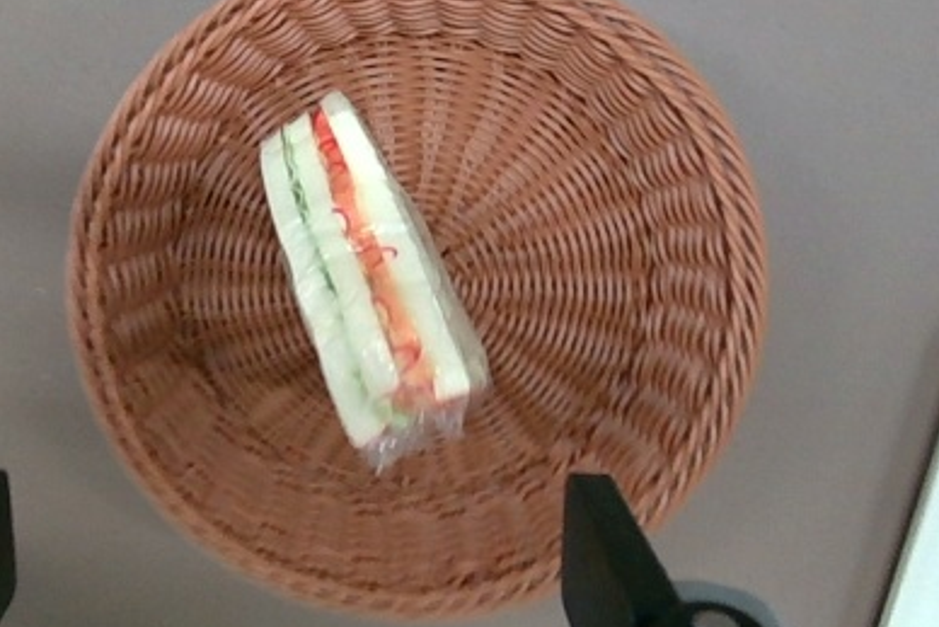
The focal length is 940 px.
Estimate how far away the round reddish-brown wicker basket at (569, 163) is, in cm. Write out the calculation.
Real size ~ 29.2 cm
Edges: (121, 457), (711, 95)
Size in the image = sqrt((711 - 121)**2 + (457 - 95)**2) = 692 px
Distance from the camera = focal length * real size / size in the image = 940 * 29.2 / 692 = 39.7 cm
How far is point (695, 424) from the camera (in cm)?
39.8
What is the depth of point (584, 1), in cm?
37.3
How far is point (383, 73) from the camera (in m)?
0.42
